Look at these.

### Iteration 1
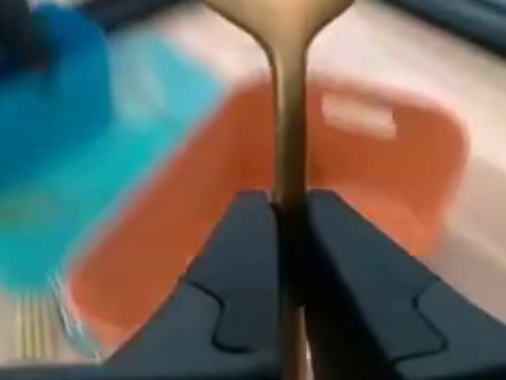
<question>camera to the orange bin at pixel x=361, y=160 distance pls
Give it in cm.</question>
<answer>Approx. 44.4 cm</answer>

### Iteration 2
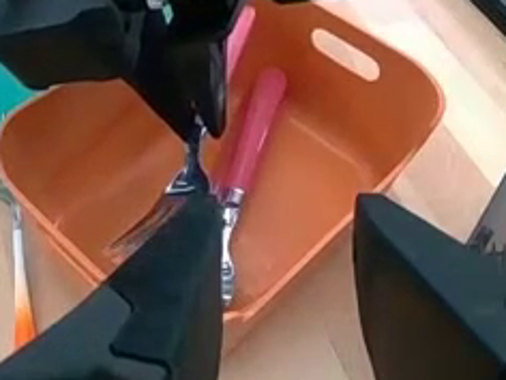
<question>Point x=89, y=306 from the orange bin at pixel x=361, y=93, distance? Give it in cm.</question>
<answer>Approx. 34.4 cm</answer>
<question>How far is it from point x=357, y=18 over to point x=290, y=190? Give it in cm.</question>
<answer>Approx. 18.4 cm</answer>
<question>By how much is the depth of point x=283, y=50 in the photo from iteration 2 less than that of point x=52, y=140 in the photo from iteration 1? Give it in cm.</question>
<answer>9.7 cm</answer>

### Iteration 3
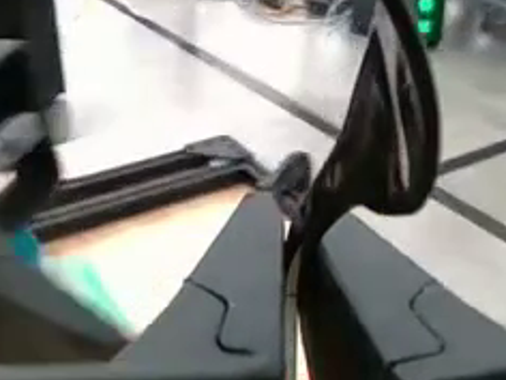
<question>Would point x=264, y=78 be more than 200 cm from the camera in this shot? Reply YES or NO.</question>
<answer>YES</answer>

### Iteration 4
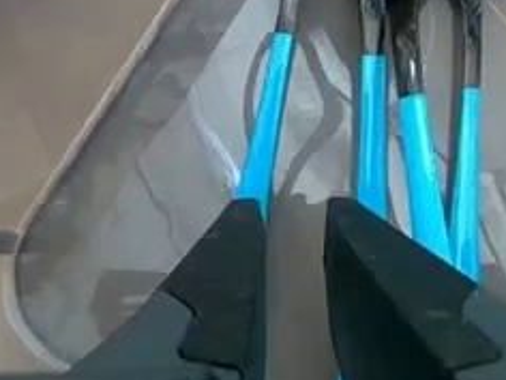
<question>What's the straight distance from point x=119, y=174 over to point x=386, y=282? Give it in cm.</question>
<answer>Approx. 10.3 cm</answer>
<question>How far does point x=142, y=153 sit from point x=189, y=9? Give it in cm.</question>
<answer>Approx. 3.8 cm</answer>
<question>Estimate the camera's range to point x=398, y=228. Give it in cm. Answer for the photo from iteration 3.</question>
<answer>Approx. 222.0 cm</answer>
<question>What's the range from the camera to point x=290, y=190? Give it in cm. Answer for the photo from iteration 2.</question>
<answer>Approx. 40.3 cm</answer>
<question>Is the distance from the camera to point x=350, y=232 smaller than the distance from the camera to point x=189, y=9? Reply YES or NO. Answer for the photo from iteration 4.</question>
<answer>YES</answer>
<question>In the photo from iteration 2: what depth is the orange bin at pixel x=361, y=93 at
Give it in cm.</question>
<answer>Approx. 39.9 cm</answer>
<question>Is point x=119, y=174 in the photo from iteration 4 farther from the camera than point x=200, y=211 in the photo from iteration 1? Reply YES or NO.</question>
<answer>NO</answer>
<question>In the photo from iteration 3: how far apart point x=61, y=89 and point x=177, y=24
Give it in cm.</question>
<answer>Approx. 114.7 cm</answer>
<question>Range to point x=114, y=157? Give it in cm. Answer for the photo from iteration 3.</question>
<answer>Approx. 264.2 cm</answer>
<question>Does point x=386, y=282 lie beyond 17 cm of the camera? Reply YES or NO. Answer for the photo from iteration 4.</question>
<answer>NO</answer>
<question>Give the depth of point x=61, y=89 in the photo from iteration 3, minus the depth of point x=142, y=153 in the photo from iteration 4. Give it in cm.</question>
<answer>298.5 cm</answer>
